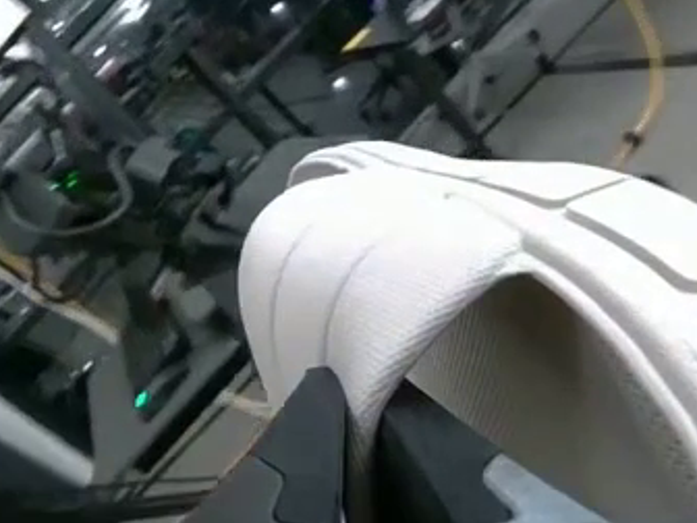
The range from the camera to pixel (x=359, y=480) is 9.0 centimetres.
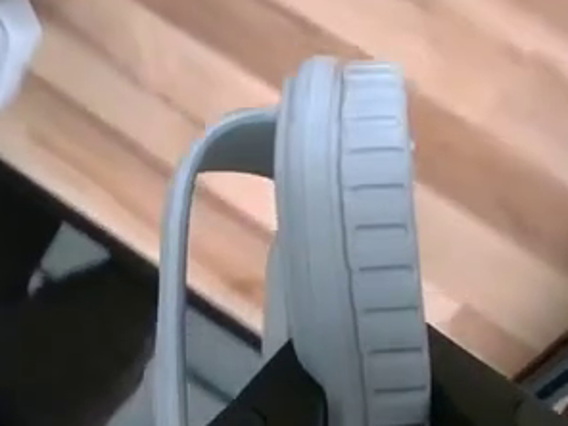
The range from the camera to the grey slide at (x=346, y=277) is 8.9 centimetres.
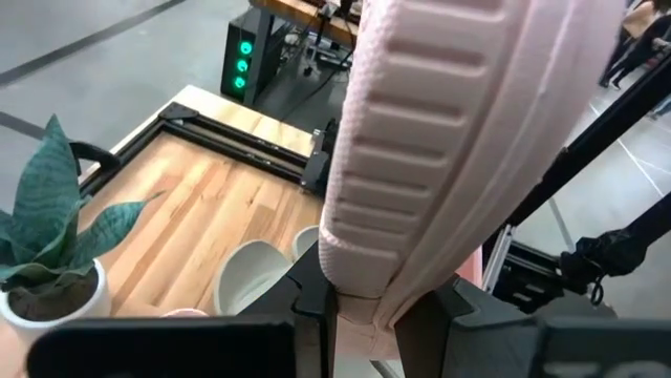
The range from the camera to the snake plant at (x=47, y=242) is 33.7 centimetres.
